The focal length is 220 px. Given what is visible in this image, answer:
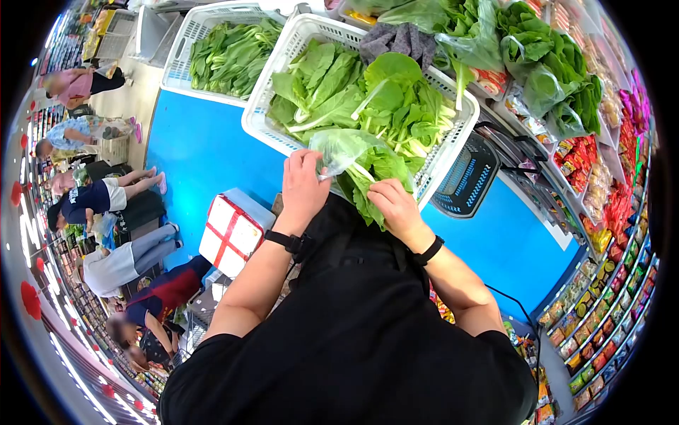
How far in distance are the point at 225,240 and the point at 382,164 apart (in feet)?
4.23

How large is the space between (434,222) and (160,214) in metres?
2.84

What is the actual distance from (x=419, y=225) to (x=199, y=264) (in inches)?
81.81

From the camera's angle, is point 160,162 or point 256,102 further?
point 160,162

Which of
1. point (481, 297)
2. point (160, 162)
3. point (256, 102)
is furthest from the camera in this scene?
point (160, 162)

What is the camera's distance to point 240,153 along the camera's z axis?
1689mm

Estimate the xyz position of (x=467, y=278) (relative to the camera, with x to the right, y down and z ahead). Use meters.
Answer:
(0.280, 0.158, 0.375)

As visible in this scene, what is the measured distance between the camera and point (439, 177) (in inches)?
22.11

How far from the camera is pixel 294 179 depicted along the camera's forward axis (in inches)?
17.19

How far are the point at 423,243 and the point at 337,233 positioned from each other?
235 millimetres

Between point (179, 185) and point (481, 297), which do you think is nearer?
point (481, 297)

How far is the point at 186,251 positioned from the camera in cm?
214.4

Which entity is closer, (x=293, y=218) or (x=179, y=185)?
(x=293, y=218)

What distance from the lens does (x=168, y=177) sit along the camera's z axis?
6.105ft

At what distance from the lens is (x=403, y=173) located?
1.647 feet

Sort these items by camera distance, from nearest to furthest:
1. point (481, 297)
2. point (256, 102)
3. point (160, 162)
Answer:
point (481, 297), point (256, 102), point (160, 162)

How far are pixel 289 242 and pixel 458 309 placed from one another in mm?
398

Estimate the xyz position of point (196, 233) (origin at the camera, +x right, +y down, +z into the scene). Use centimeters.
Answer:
(-156.6, 33.4, 210.8)

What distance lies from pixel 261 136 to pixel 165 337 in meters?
1.39

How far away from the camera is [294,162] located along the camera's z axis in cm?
44.5

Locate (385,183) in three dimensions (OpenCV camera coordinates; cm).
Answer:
(10.5, -4.0, 43.2)

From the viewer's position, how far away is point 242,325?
28.8 centimetres

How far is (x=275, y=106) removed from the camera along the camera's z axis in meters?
0.66
